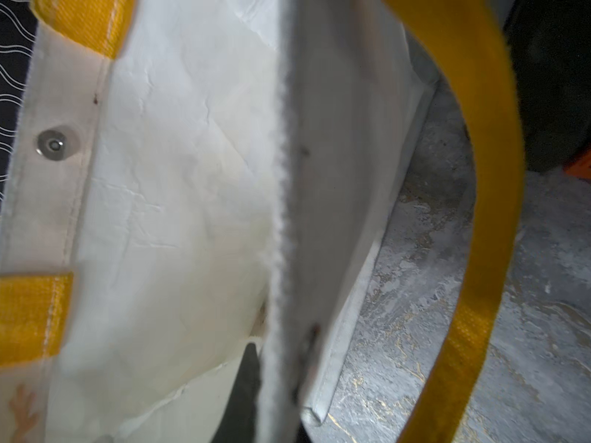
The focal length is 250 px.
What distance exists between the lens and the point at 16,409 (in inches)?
3.42

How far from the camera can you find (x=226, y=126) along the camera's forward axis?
0.497 feet

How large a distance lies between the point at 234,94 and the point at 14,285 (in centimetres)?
13.7

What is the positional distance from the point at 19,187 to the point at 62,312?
54 millimetres

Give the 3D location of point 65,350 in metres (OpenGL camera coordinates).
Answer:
(-0.109, -0.057, -0.105)

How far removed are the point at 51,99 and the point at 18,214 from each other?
48 millimetres

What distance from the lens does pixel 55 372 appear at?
10.0 cm

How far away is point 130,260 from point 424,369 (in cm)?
23.5

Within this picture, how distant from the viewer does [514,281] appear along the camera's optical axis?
205mm

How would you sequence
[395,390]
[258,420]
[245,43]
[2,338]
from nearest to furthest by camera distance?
[258,420] < [2,338] < [245,43] < [395,390]

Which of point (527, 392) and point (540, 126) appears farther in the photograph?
point (527, 392)

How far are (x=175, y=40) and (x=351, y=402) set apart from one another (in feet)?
0.963

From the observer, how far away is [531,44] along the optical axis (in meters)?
0.154

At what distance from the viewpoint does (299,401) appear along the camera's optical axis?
0.070 m

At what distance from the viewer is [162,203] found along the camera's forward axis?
14.2cm

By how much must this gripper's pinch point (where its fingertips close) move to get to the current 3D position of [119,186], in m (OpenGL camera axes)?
(-0.083, 0.067, -0.027)

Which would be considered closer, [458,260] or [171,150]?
[171,150]

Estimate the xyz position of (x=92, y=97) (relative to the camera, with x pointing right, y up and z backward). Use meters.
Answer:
(-0.096, 0.054, -0.105)

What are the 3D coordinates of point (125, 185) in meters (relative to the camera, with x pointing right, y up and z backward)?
(-0.093, 0.018, -0.125)

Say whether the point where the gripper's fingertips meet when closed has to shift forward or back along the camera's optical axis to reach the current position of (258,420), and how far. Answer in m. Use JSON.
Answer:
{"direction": "back", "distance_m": 0.033}

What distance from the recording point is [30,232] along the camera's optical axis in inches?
3.66

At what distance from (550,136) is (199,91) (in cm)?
19.8

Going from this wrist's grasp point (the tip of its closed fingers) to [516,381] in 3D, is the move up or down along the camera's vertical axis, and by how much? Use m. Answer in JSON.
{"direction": "down", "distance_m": 0.055}

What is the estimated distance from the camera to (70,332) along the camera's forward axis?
106 mm

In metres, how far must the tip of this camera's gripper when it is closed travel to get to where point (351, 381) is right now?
0.184

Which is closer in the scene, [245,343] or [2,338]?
[2,338]

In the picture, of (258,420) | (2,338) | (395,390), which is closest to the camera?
(258,420)
